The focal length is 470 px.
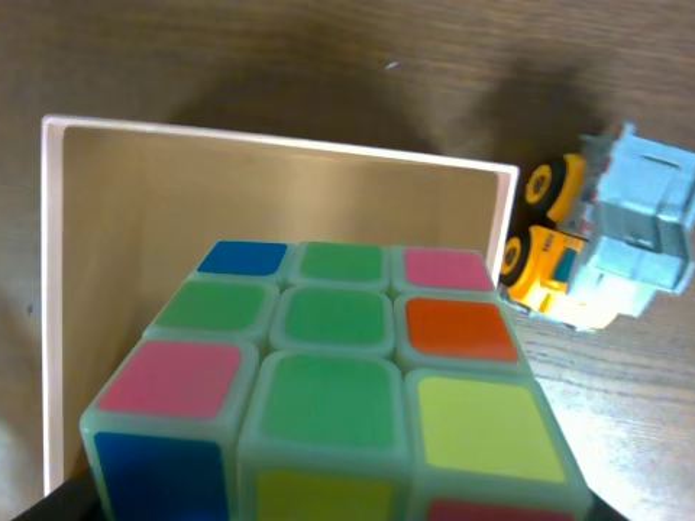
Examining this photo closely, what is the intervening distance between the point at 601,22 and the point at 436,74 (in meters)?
0.094

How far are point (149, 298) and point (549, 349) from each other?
25.6 centimetres

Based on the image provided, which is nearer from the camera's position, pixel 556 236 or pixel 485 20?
pixel 556 236

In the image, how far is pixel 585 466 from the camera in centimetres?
32.4

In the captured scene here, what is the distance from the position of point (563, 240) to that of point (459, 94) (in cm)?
10.2

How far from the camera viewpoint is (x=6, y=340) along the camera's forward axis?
0.963ft

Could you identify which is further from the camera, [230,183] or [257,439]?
[230,183]

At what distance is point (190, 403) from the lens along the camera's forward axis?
5.8cm

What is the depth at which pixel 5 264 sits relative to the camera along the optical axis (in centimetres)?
28.4

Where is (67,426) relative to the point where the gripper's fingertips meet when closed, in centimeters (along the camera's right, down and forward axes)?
(-12.2, 4.3, 11.3)

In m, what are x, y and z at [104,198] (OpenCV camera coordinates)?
(-0.124, -0.031, 0.228)

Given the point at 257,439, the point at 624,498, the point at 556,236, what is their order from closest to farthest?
the point at 257,439 < the point at 556,236 < the point at 624,498

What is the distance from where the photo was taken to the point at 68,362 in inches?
8.06

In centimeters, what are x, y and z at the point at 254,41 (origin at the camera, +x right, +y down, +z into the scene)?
(-5.4, -12.7, 26.7)

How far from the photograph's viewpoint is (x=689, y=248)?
0.736 feet

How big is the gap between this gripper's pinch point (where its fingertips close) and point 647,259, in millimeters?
191

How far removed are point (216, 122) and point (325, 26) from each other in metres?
0.083

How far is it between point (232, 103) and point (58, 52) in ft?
0.356

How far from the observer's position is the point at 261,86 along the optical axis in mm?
271

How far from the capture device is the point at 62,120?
0.176 metres

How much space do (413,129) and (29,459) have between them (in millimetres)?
342

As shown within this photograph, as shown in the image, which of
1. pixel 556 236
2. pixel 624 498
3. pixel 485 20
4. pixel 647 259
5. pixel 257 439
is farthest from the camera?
pixel 624 498

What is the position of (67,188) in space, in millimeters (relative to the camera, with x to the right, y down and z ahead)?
(-119, -31, 188)

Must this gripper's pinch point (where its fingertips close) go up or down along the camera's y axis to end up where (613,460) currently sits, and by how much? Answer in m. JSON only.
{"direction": "down", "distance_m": 0.097}

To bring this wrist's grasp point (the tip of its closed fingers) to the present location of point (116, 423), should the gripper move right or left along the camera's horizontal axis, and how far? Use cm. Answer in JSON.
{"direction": "left", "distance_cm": 1.9}

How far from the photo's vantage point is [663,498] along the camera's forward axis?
33.0 centimetres

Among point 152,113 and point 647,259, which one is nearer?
point 647,259
